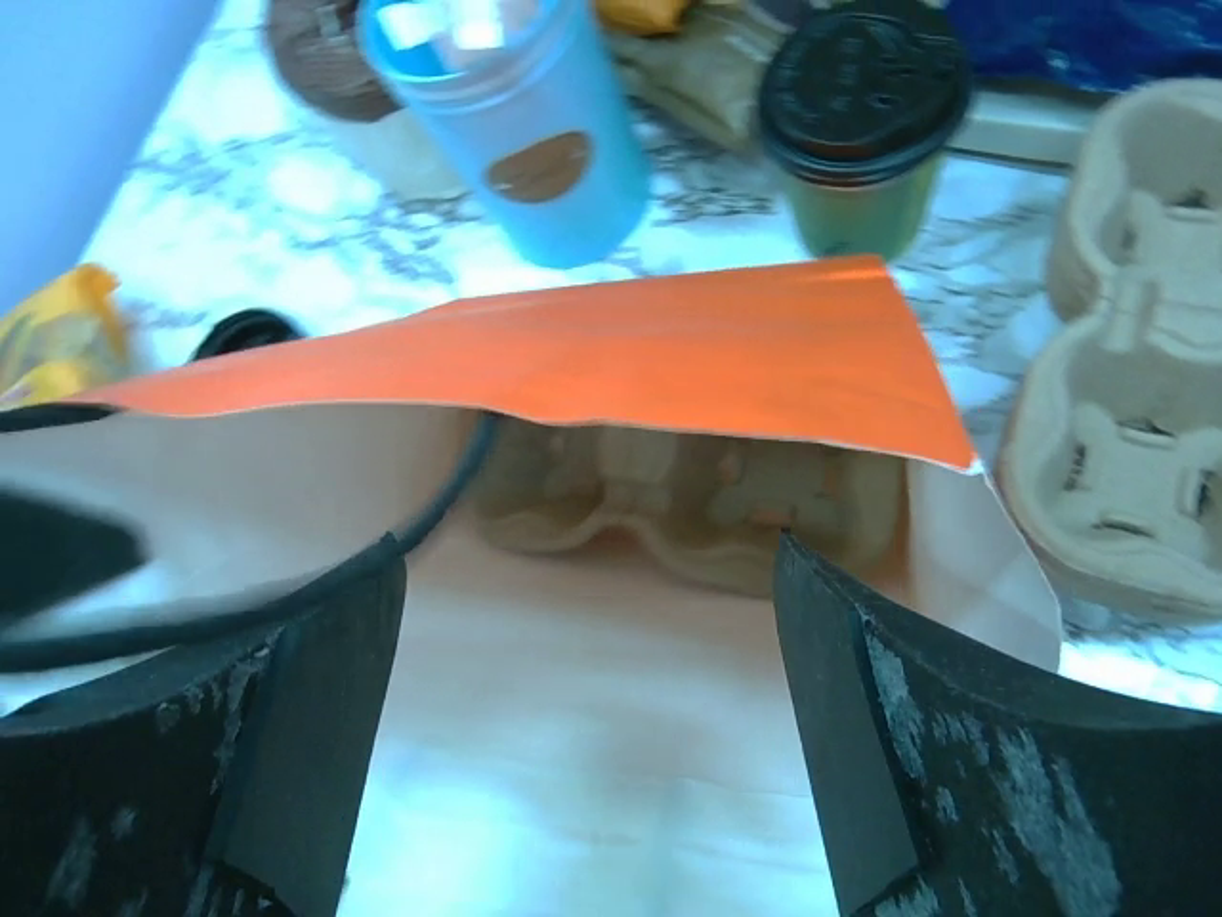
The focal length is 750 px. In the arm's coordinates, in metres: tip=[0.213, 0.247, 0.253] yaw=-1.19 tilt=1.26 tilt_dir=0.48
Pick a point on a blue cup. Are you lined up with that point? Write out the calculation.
Blue cup: pixel (527, 119)
Where the gripper would land if lowered vertically: (749, 671)
Gap right in the picture ≈ -0.070 m
Gap up in the picture ≈ 0.243 m
Picture right, in the arm's axes = (cos(yaw), sin(yaw)) = (cos(-1.19), sin(-1.19)) = (0.372, -0.928)
Picture up, in the arm's axes = (-sin(yaw), cos(yaw)) = (0.928, 0.372)
Move = gap right * picture right + gap up * picture up = -0.070 * (0.372, -0.928) + 0.243 * (0.928, 0.372) = (0.199, 0.155) m
Target = tip + move = (0.213, 0.247) + (0.199, 0.155) = (0.412, 0.402) m
Length of the move = sqrt(0.199^2 + 0.155^2) = 0.252 m
Lined up (within 0.02 m)? 0.252 >= 0.02, so no
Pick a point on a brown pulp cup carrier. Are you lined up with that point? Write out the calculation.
Brown pulp cup carrier: pixel (1110, 469)
Where the gripper would land if lowered vertically: (749, 671)
Gap right in the picture ≈ 0.158 m
Gap up in the picture ≈ 0.070 m
Picture right, in the arm's axes = (cos(yaw), sin(yaw)) = (cos(-1.19), sin(-1.19)) = (0.372, -0.928)
Picture up, in the arm's axes = (-sin(yaw), cos(yaw)) = (0.928, 0.372)
Move = gap right * picture right + gap up * picture up = 0.158 * (0.372, -0.928) + 0.070 * (0.928, 0.372) = (0.124, -0.121) m
Target = tip + move = (0.213, 0.247) + (0.124, -0.121) = (0.337, 0.126) m
Length of the move = sqrt(0.124^2 + (-0.121)^2) = 0.173 m
Lined up (within 0.02 m)? 0.173 >= 0.02, so no
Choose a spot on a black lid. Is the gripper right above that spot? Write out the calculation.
Black lid: pixel (867, 86)
Where the gripper would land if lowered vertically: (749, 671)
Gap right in the picture ≈ 0.081 m
Gap up in the picture ≈ 0.219 m
Picture right, in the arm's axes = (cos(yaw), sin(yaw)) = (cos(-1.19), sin(-1.19)) = (0.372, -0.928)
Picture up, in the arm's axes = (-sin(yaw), cos(yaw)) = (0.928, 0.372)
Move = gap right * picture right + gap up * picture up = 0.081 * (0.372, -0.928) + 0.219 * (0.928, 0.372) = (0.233, 0.006) m
Target = tip + move = (0.213, 0.247) + (0.233, 0.006) = (0.446, 0.253) m
Length of the move = sqrt(0.233^2 + 0.006^2) = 0.233 m
Lined up (within 0.02 m)? 0.233 >= 0.02, so no
